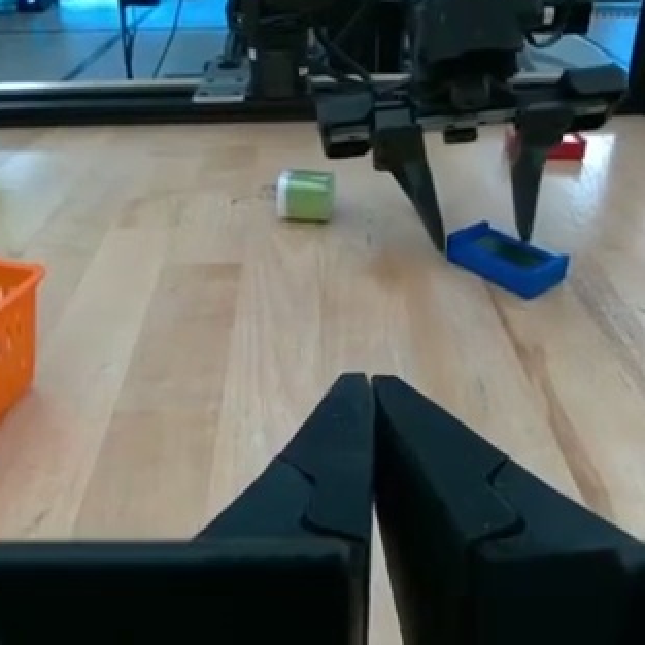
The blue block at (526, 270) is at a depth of 14 in.
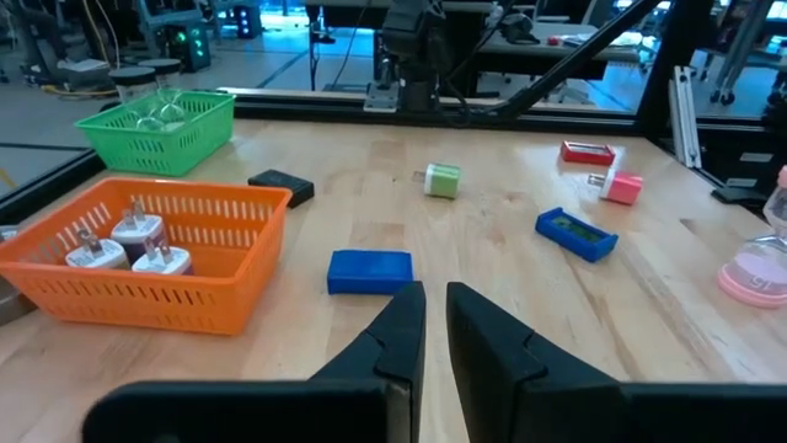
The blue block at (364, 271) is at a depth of 11 in.
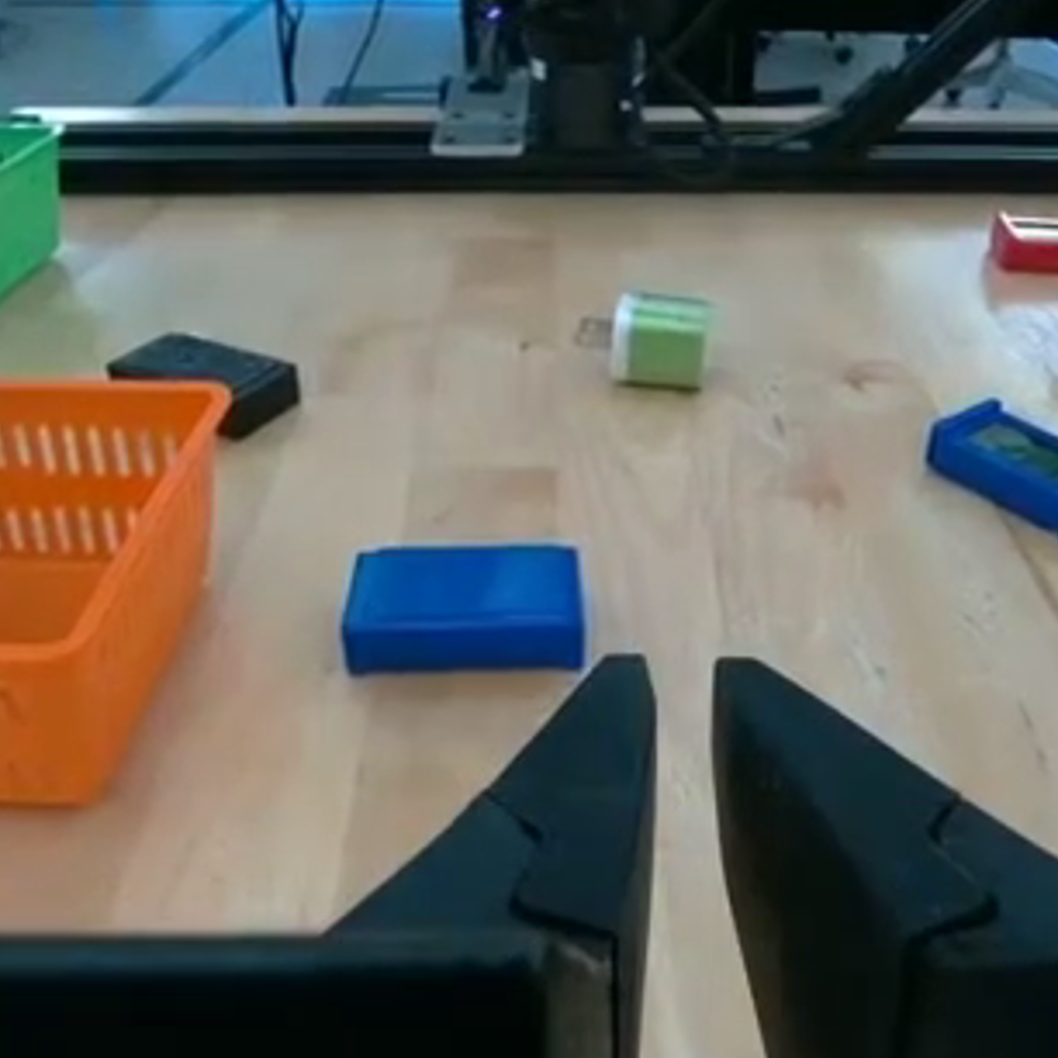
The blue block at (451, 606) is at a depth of 11 in.
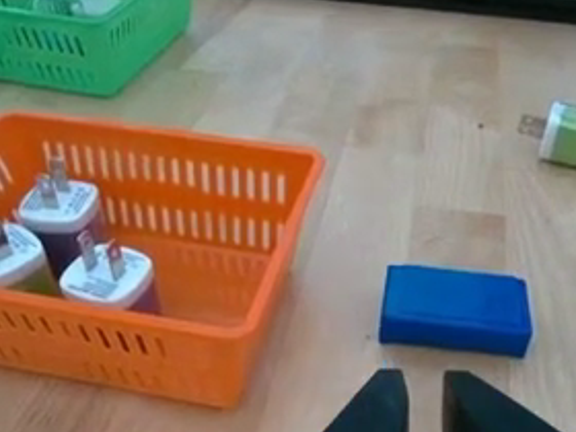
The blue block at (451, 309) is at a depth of 11 in.
